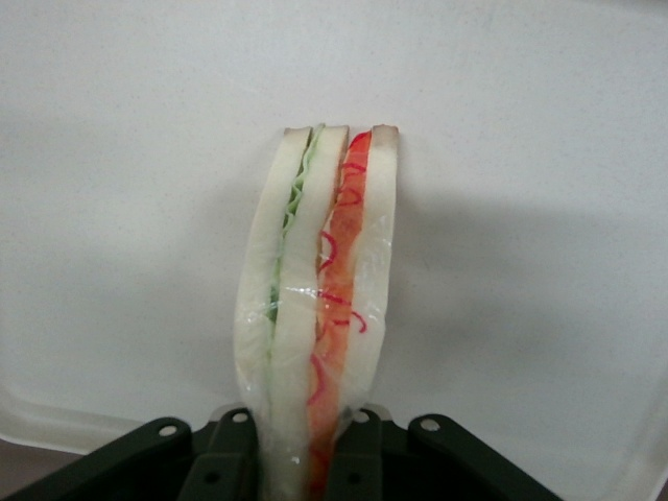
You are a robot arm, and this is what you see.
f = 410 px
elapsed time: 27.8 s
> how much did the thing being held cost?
Can't tell from the photo
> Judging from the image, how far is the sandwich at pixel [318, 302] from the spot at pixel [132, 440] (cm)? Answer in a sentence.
It's about 6.1 centimetres.
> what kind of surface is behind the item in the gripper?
A plain white, tray-like surface
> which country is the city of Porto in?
Porto is in Portugal.
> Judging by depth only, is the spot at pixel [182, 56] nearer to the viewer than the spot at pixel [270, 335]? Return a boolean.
false
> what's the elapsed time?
27.8 s
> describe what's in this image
A black gripper is holding a plastic-wrapped sandwich with green and orange-red fillings over a white tray-like surface.
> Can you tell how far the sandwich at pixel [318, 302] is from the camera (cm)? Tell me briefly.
Close to 11.6 centimetres.
